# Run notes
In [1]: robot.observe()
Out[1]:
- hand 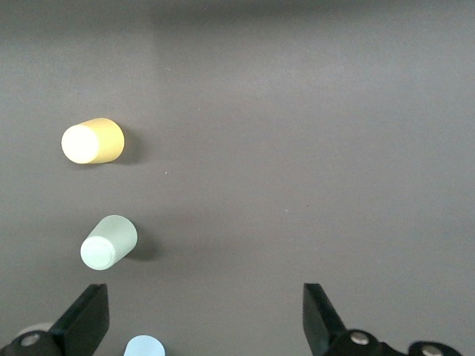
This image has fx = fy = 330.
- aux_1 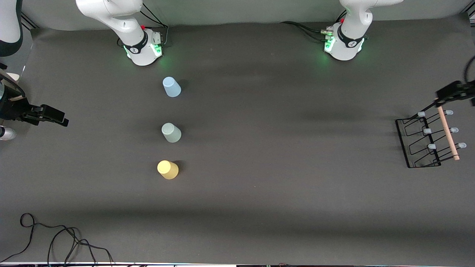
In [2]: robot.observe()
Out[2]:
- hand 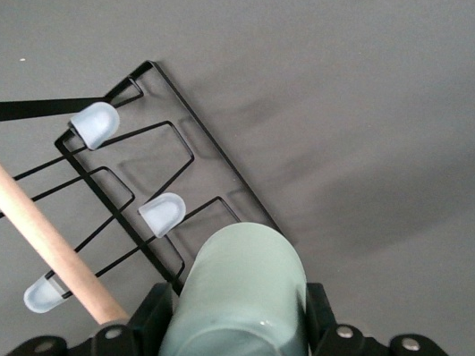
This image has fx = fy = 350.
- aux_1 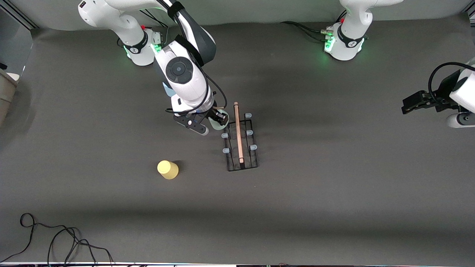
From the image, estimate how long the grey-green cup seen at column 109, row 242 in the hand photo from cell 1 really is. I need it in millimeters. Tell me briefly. It's 106 mm long.
